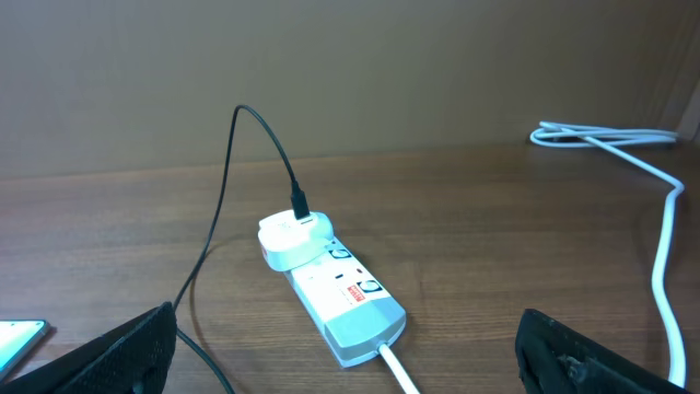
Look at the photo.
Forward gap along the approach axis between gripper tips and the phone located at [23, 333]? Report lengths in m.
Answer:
In the pointing direction, the distance still to close between the jaws and the phone located at [23, 333] is 0.161 m.
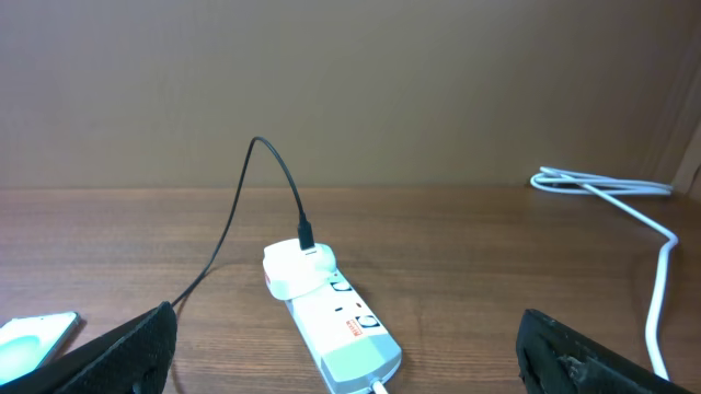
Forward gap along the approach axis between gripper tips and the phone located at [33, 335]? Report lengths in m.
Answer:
In the pointing direction, the distance still to close between the jaws and the phone located at [33, 335] is 0.172 m.
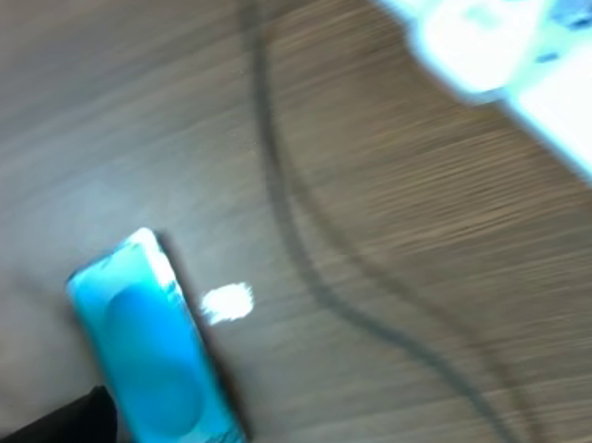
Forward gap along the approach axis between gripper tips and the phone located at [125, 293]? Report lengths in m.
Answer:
In the pointing direction, the distance still to close between the jaws and the phone located at [125, 293] is 0.197 m.
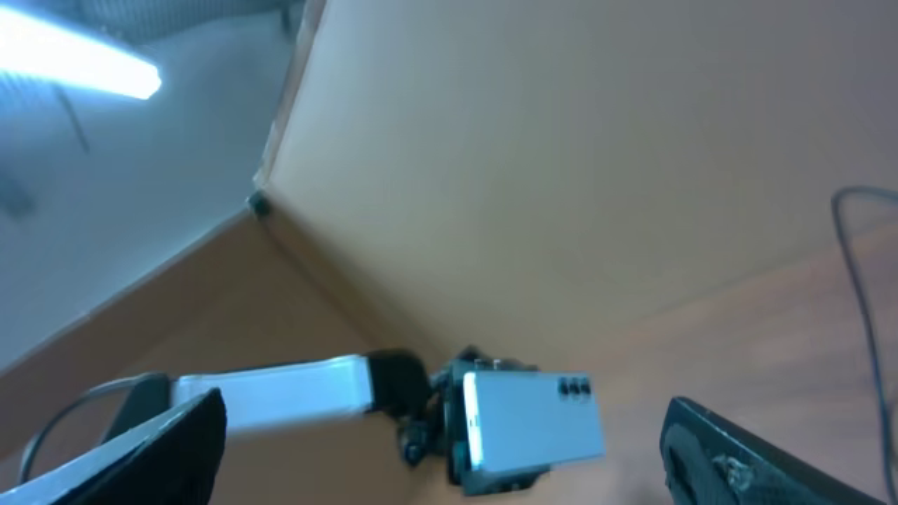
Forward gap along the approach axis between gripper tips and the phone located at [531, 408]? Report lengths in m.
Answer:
In the pointing direction, the distance still to close between the jaws and the phone located at [531, 408] is 0.203 m.
